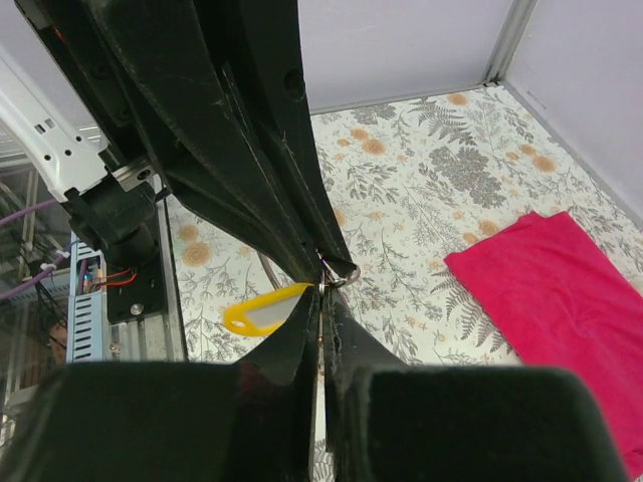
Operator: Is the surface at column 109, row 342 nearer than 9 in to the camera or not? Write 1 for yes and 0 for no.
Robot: 0
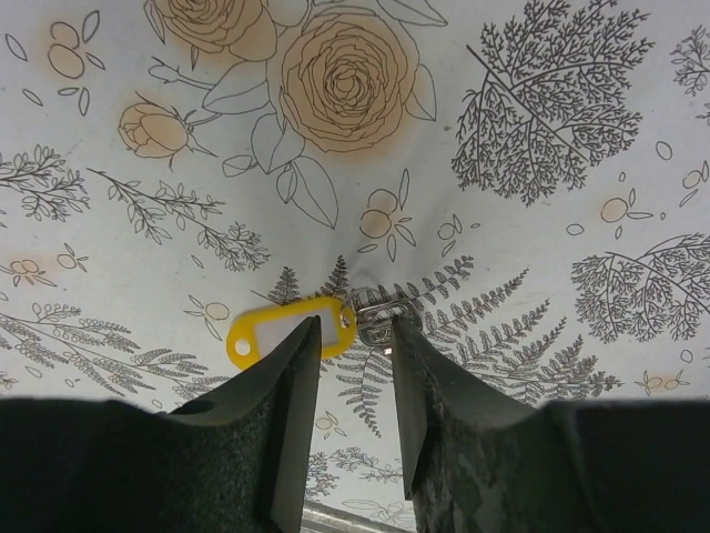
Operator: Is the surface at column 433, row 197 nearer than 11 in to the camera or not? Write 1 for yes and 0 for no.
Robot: 1
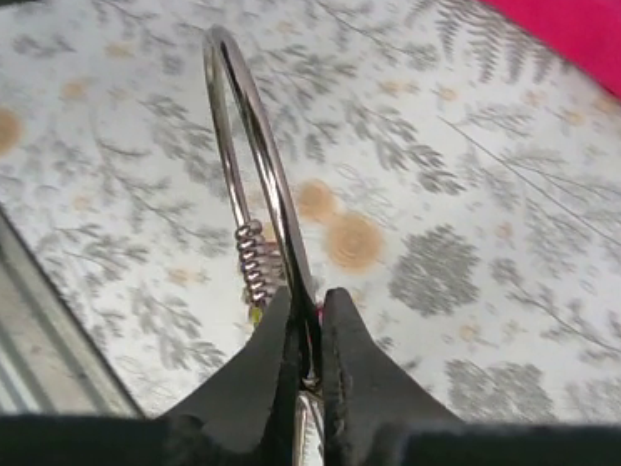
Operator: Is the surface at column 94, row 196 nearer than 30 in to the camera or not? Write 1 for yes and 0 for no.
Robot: 1
